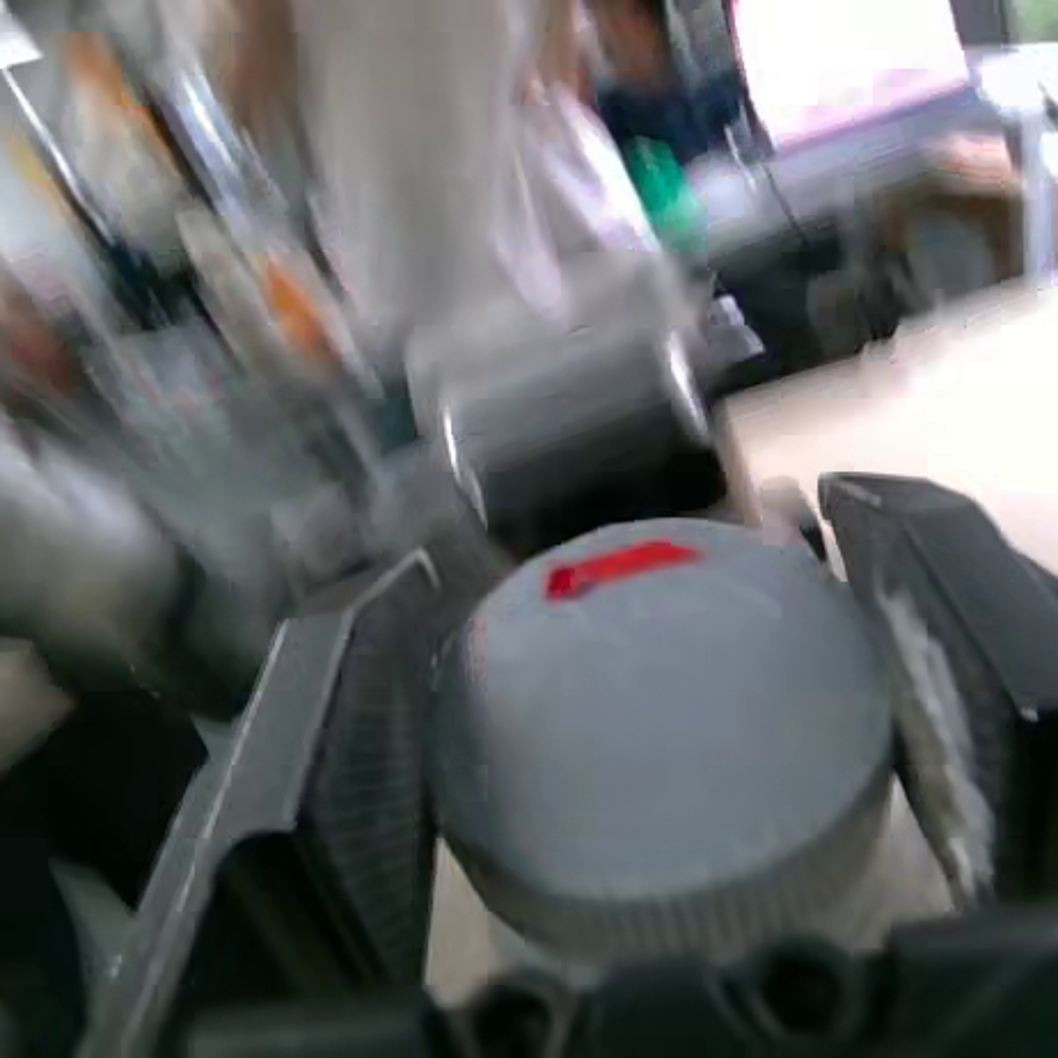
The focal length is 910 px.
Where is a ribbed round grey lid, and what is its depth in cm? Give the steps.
Pixel: (665, 736)
Edges: (436, 736), (889, 736)
Size in pixels = 889 − 436 = 453 px
Real size ≈ 4.1 cm
Distance from the camera = focal length × real size / size in pixels = 910 × 4.1 / 453 = 8.2 cm
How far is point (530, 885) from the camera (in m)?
0.07
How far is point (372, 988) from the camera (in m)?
0.07
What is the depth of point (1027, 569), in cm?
7.1
